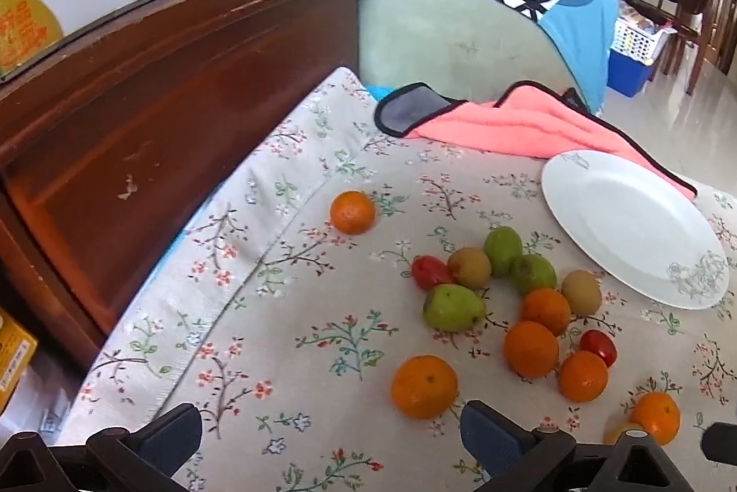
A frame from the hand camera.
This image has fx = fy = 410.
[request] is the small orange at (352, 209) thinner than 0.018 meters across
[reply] No
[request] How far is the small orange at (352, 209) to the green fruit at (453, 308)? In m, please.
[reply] 0.102 meters
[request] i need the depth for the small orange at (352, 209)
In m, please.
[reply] 0.276 meters
